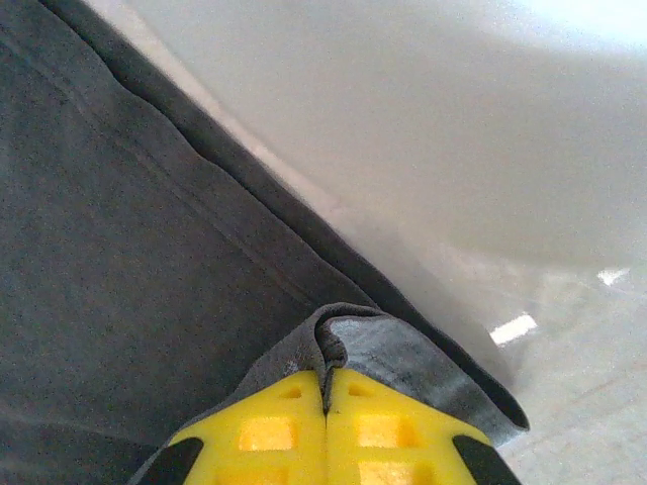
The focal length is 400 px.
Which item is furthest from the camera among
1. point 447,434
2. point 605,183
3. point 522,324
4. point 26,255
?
point 26,255

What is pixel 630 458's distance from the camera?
0.506 ft

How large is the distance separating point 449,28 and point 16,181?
179 millimetres

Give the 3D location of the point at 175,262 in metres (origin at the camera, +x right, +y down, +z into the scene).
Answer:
(-0.060, 0.008, 0.165)

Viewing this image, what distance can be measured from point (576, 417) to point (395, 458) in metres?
0.14

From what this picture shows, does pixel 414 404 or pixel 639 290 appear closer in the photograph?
pixel 414 404

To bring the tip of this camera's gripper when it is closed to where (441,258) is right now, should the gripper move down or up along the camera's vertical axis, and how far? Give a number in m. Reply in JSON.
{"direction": "up", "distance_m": 0.030}

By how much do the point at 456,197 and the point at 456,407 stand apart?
2.96 inches

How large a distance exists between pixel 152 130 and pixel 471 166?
11.3 cm

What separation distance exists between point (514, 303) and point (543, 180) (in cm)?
4.5

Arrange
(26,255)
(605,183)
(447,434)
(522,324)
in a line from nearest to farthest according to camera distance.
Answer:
(447,434) < (605,183) < (522,324) < (26,255)

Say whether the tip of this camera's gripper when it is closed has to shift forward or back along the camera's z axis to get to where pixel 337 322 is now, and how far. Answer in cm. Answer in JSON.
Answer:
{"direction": "forward", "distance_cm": 2.6}

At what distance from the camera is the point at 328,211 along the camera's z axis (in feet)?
0.47

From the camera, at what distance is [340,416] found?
0.07 m

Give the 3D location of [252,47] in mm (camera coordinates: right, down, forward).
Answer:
(-22, -64, 128)

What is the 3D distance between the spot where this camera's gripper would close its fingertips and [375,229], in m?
0.07

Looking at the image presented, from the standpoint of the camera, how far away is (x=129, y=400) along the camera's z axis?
191mm

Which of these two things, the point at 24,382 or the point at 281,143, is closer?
the point at 281,143

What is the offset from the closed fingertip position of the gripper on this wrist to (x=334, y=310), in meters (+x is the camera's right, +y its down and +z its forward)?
(0.003, -0.014, 0.031)

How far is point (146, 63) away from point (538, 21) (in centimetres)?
12.4

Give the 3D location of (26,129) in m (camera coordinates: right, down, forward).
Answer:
(-0.117, -0.046, 0.158)

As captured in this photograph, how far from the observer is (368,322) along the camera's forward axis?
126 millimetres

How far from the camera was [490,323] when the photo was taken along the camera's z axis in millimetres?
146

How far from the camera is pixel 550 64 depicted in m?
0.11

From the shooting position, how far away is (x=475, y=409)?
14.1 centimetres

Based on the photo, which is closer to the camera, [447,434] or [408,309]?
[447,434]

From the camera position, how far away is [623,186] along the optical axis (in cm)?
12.0
